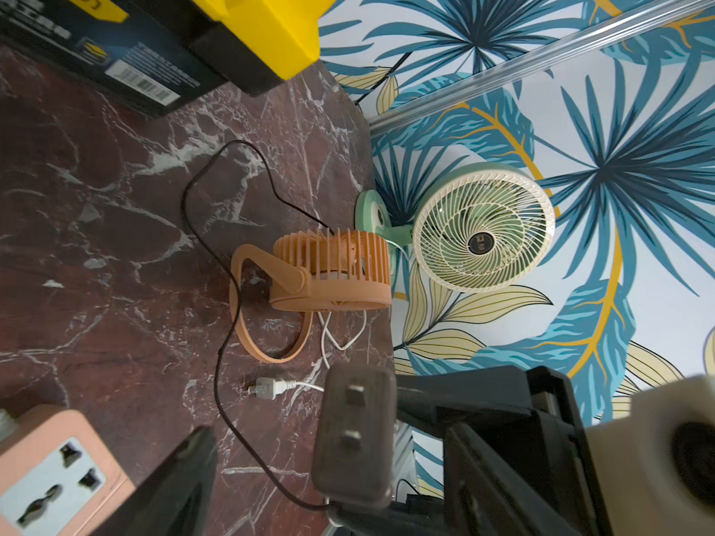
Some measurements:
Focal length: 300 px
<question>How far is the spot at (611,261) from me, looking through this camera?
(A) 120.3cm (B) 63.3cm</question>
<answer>(B) 63.3cm</answer>
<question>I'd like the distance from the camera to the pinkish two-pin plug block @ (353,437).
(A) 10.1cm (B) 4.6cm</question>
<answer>(A) 10.1cm</answer>
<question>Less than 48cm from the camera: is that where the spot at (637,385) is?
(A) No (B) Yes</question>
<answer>(A) No</answer>
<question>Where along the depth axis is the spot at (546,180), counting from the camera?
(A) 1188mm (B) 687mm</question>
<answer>(B) 687mm</answer>
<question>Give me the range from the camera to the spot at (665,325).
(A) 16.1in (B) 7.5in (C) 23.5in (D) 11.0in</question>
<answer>(C) 23.5in</answer>
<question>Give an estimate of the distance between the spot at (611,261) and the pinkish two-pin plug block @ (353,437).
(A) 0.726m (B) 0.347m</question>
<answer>(A) 0.726m</answer>
